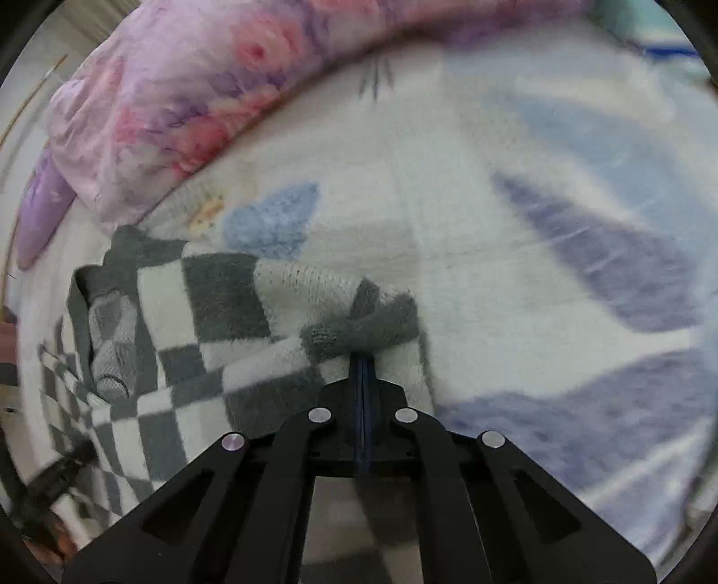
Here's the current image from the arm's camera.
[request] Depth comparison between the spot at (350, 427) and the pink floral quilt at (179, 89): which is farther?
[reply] pink floral quilt at (179, 89)
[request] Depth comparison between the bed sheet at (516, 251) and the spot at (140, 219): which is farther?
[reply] spot at (140, 219)
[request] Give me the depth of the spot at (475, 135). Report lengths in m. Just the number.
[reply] 0.133
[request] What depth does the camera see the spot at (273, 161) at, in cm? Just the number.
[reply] 16.4
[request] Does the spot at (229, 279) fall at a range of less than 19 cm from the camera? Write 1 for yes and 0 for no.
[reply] 1
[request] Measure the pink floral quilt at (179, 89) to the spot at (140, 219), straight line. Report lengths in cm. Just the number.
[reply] 13.6
